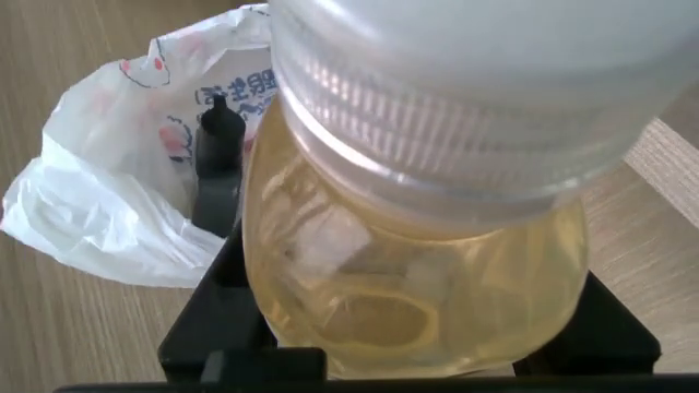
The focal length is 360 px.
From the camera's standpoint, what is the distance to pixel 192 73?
0.381 meters

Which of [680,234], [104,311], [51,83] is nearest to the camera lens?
[104,311]

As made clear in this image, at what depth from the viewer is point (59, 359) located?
9.46 inches

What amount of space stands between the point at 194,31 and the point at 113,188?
208 mm

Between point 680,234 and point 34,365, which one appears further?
point 680,234

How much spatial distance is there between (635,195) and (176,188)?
0.432 meters

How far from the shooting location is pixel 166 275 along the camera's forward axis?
0.259 m

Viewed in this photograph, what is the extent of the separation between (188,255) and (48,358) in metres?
0.118

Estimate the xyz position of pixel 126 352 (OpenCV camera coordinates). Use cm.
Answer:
(-16.1, 11.4, 25.6)

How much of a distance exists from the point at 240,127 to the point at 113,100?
13.5cm

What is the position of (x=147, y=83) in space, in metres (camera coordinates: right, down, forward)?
(-0.193, -0.108, 0.342)

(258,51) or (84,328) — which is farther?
(258,51)

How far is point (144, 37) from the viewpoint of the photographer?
0.475m

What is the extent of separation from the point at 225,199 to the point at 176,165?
0.126 metres

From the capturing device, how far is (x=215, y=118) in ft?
0.806

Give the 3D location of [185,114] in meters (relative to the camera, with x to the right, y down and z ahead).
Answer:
(-0.174, -0.087, 0.380)

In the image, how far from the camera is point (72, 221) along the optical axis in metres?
0.237

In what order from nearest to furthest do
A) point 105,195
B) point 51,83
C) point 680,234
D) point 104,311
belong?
point 105,195 → point 104,311 → point 680,234 → point 51,83

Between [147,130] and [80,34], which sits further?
[80,34]

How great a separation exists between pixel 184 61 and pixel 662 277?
0.511m

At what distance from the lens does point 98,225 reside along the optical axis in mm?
234

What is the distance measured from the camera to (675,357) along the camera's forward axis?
0.329 metres

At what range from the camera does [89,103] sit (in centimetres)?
27.4
